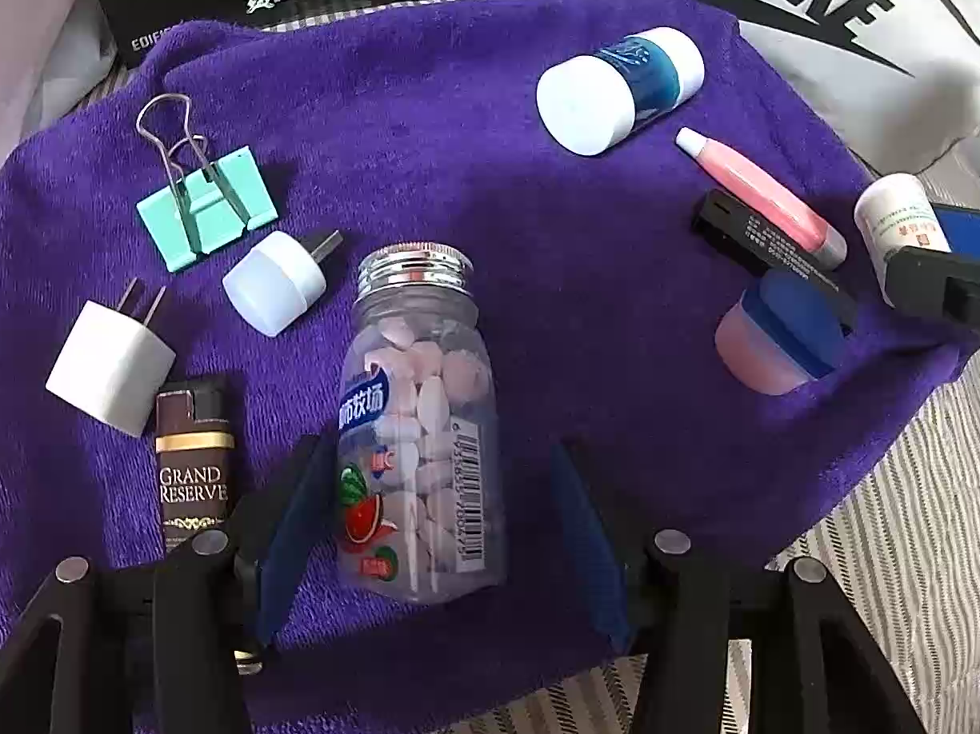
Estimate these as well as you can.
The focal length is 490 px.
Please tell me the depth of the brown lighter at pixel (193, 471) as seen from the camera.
110 mm, roughly.
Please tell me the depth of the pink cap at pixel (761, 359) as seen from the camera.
122 mm, roughly.
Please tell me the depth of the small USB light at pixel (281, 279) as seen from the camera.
123 mm, roughly.
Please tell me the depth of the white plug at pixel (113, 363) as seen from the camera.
106 mm, roughly.
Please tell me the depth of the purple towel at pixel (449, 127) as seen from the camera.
175 mm, roughly.
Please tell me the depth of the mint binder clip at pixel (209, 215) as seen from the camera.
141 mm, roughly.
